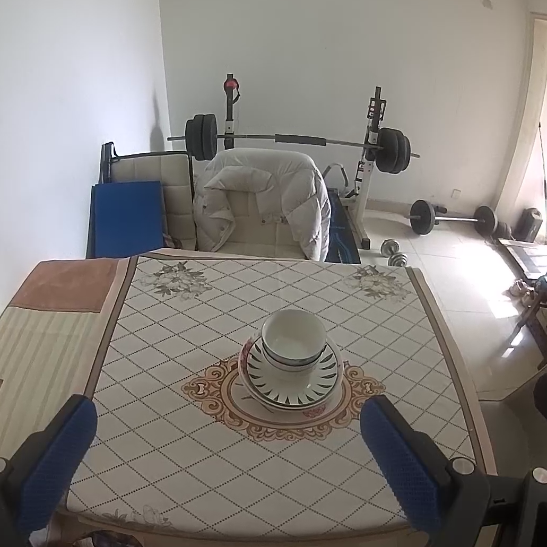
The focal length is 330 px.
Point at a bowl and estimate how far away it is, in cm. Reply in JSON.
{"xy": [293, 337], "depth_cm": 57.7}
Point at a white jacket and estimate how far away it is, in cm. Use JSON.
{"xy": [287, 184], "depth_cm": 126.1}
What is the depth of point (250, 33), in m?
1.683
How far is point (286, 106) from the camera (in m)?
2.046
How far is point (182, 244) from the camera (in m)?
1.490
